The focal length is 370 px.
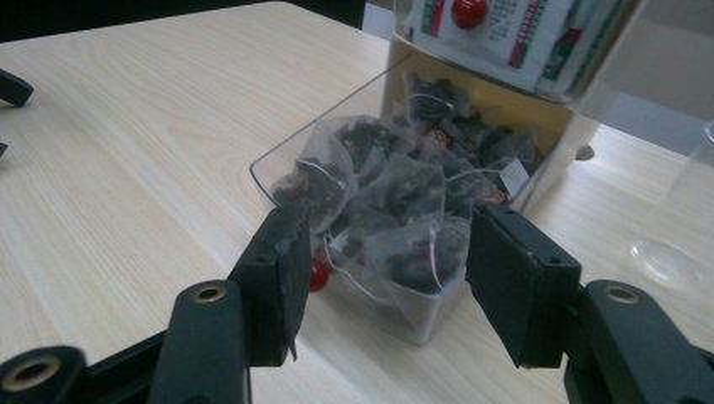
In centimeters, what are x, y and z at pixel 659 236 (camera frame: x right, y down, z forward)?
(19.4, 2.1, 23.2)

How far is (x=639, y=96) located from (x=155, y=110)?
153.9 centimetres

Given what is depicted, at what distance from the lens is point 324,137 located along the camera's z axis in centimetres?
22.6

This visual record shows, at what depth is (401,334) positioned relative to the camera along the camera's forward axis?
188 millimetres

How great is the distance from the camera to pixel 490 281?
0.087 m

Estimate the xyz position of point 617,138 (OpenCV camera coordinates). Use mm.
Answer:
(278, -68, 385)

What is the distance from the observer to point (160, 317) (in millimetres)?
193

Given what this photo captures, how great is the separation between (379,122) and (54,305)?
0.685ft

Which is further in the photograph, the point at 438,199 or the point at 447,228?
the point at 438,199

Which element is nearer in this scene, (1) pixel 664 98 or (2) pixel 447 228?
(2) pixel 447 228

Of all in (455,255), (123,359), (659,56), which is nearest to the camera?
(123,359)

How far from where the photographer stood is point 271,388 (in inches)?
6.79

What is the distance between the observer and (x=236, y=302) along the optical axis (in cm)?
6.4

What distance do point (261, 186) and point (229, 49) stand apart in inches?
13.63

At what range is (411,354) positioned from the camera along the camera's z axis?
0.191 metres

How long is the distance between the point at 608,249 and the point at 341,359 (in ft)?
0.686

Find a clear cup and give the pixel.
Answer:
(679, 228)

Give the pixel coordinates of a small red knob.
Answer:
[317,275]

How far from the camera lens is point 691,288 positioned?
0.765 feet
